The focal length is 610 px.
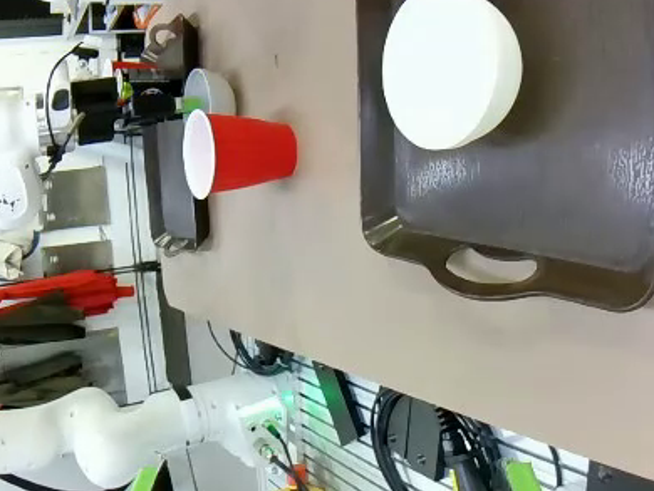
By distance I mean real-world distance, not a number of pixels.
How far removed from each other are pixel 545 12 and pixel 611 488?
16.14 inches

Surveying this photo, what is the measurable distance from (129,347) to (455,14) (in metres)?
4.47

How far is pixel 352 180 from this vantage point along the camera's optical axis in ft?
1.94

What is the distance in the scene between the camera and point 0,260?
3955 millimetres

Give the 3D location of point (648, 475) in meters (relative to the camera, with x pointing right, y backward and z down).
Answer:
(0.203, -0.326, 0.140)

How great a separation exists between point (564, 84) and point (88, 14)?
12.743 feet

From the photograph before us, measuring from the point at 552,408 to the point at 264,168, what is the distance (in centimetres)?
40.6

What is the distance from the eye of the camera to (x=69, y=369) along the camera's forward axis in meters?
4.19

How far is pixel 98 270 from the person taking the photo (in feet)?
14.21

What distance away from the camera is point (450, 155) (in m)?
0.46

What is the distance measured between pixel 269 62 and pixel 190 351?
13.333ft

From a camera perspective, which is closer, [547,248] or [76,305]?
[547,248]

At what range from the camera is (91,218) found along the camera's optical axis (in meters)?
4.29

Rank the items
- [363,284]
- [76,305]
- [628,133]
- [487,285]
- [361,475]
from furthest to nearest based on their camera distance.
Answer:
[76,305] > [361,475] > [363,284] > [487,285] > [628,133]

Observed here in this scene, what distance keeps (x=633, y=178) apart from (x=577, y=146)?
0.148 feet

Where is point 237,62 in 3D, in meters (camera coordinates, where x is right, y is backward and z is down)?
(-0.121, -0.803, -0.251)

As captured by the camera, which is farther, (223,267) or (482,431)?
(223,267)

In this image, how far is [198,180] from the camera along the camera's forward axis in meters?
0.66

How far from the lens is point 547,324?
0.40 metres

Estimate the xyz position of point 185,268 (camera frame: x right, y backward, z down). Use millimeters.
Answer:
(-263, -1111, 41)

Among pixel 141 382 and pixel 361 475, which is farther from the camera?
pixel 141 382

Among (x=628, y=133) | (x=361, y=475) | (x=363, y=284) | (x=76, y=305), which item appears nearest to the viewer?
(x=628, y=133)

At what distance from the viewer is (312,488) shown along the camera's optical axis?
1.02 m
